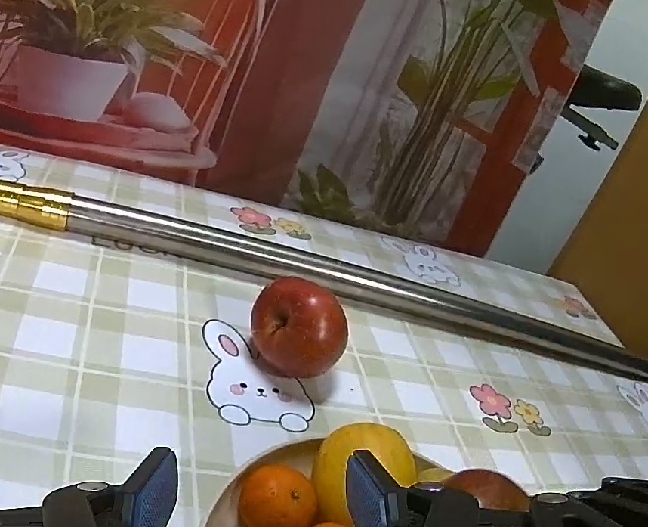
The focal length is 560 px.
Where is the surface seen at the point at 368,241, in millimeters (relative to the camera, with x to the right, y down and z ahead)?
(49, -24, 621)

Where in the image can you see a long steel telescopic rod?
(270,263)

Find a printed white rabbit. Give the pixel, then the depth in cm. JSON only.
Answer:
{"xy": [258, 388], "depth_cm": 34.9}

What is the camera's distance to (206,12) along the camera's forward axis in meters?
0.63

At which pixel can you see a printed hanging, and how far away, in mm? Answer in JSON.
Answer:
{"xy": [134, 13], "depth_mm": 605}

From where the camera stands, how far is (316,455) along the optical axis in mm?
289

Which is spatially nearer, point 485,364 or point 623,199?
point 485,364

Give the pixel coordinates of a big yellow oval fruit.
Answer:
(344, 447)

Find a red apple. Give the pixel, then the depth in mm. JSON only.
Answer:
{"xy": [300, 327], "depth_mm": 344}

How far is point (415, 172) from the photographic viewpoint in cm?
84.8

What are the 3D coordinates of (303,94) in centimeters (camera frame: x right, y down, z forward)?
(-2.4, -22.7, 73.7)

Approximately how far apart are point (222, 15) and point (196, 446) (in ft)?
1.77

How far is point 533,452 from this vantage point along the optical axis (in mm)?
409

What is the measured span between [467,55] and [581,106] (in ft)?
1.48

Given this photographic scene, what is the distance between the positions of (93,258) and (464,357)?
32.0 centimetres

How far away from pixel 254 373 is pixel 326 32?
503 millimetres

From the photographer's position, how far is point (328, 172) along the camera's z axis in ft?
2.67

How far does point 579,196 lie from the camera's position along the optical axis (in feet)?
4.08

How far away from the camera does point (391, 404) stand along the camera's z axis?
392mm

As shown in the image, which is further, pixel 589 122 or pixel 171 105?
pixel 589 122

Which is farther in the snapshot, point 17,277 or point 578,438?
point 578,438

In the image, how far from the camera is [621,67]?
3.944 feet
